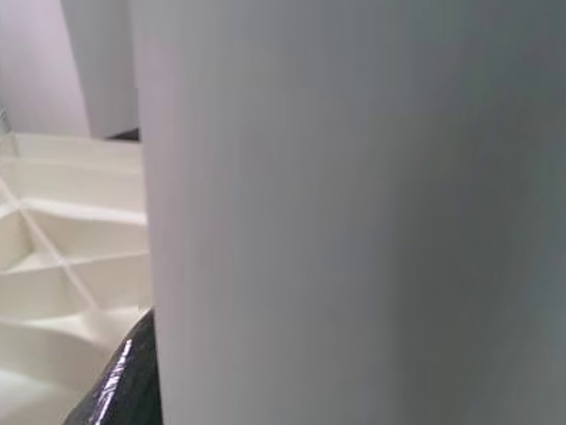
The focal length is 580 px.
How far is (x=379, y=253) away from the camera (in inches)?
1.96

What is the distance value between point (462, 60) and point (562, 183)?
0.045 feet

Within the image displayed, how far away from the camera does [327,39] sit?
4.7 centimetres

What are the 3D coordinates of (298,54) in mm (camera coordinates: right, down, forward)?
(1, -13, 48)

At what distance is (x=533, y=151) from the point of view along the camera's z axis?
0.047 meters

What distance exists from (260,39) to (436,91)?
0.015 m

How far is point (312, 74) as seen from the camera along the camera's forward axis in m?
0.048

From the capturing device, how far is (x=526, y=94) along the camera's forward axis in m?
0.046

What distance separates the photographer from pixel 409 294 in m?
0.050

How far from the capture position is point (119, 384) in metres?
0.064

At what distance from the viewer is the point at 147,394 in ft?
0.206

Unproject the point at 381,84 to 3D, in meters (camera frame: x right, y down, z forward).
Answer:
(0.008, -0.010, 0.046)

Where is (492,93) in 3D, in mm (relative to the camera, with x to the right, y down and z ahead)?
(17, -9, 46)

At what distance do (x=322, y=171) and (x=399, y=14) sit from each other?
0.014 meters

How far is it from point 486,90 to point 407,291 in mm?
18

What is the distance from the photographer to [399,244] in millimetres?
49

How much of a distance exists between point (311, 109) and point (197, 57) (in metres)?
0.012

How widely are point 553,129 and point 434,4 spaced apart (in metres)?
0.014
